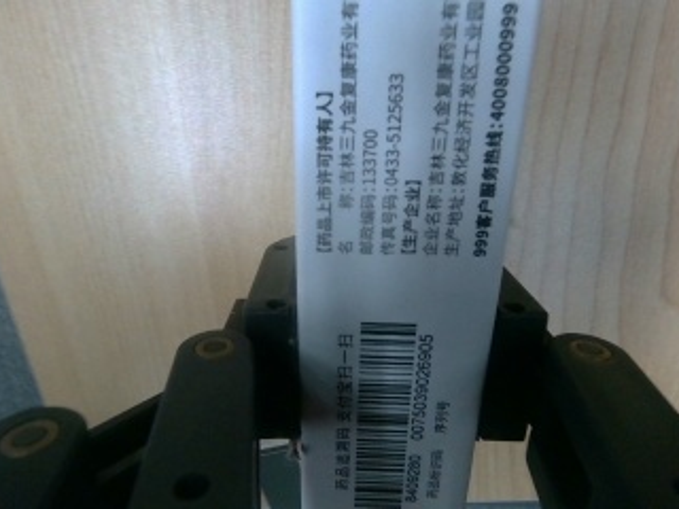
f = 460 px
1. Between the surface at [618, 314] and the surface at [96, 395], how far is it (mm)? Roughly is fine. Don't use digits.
two hundred nine millimetres
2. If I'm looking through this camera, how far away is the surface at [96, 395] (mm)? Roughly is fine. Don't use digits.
one hundred eighty-eight millimetres
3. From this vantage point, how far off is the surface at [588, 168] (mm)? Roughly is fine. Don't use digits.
one hundred fifty-three millimetres
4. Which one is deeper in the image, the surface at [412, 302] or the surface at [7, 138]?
the surface at [7, 138]
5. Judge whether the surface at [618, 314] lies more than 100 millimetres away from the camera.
yes
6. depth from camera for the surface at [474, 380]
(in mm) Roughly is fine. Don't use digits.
seventy-six millimetres
